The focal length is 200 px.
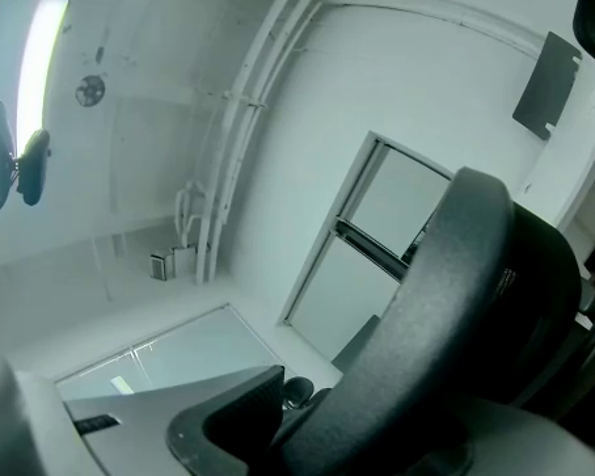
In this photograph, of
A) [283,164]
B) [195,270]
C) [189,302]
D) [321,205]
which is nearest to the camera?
[321,205]

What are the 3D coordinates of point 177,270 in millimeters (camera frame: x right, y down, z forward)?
(-1489, 361, 2279)

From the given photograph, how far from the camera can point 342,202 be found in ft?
5.243

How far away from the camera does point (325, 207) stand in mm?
1558

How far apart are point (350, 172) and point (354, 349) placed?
1.433 m

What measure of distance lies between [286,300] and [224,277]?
3.410ft

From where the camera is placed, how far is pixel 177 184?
7.398 feet

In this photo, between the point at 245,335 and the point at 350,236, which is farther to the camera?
the point at 245,335

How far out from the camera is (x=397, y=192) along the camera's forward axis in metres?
1.352

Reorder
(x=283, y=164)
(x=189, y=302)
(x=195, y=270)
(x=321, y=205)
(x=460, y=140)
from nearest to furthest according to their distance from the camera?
(x=460, y=140) → (x=321, y=205) → (x=283, y=164) → (x=189, y=302) → (x=195, y=270)

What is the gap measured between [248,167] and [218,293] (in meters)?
1.504

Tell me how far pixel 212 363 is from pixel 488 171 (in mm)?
2579

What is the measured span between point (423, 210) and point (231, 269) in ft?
7.592

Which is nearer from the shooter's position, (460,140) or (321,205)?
(460,140)

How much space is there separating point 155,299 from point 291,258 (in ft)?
5.332

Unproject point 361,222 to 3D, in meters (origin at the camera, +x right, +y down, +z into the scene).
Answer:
(0.513, -0.137, 1.569)

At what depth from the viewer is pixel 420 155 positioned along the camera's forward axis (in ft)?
3.600

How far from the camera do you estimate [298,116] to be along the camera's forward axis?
162.0 cm

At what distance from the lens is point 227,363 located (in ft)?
5.384

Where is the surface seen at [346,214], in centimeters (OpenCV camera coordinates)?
(40.8, -20.5, 163.8)

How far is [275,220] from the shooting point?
6.331 ft

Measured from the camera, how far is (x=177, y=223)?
215.8cm

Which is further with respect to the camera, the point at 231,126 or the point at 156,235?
the point at 156,235
